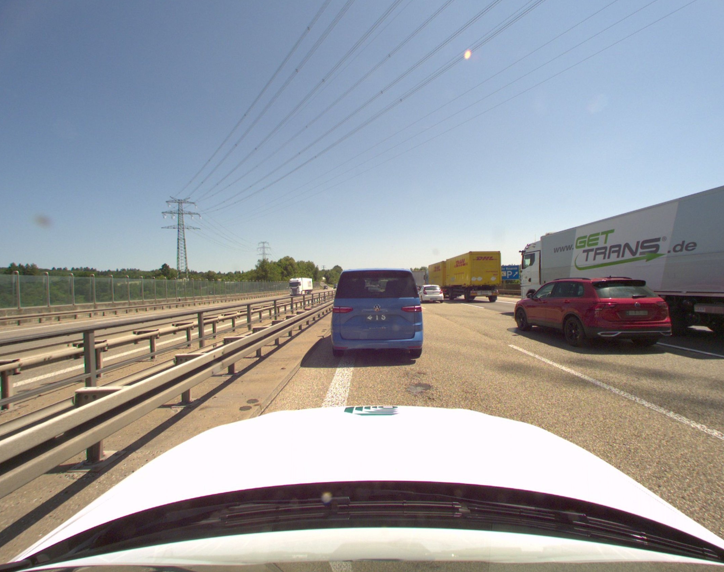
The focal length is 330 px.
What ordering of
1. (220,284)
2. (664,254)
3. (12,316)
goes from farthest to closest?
(220,284)
(12,316)
(664,254)

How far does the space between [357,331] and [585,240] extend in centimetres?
1036

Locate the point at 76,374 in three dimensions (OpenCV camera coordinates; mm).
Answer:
(-5063, 1551, 5930)

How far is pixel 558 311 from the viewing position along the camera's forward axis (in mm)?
8286

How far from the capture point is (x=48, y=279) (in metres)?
24.6

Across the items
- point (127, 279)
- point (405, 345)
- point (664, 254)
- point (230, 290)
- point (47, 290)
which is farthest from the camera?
point (230, 290)

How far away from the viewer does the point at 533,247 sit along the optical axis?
15.9 meters

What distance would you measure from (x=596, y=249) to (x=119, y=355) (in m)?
14.8

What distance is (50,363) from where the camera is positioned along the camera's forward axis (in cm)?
504

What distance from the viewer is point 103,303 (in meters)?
29.6

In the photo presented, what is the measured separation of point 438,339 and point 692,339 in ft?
20.8

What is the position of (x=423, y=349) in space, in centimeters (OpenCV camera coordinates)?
(140, 140, 741)

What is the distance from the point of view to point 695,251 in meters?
7.88

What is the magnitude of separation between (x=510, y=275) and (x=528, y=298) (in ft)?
107

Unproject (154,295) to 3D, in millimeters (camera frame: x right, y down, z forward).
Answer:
(-22889, 1086, 36673)

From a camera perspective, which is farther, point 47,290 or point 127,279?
point 127,279

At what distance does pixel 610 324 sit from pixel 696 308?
3348 millimetres

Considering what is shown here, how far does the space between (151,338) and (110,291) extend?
30146 millimetres

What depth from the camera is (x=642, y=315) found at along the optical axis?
6871mm

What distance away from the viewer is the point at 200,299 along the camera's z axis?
4616cm

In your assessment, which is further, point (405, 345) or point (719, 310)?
point (719, 310)

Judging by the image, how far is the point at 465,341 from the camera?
28.6 ft
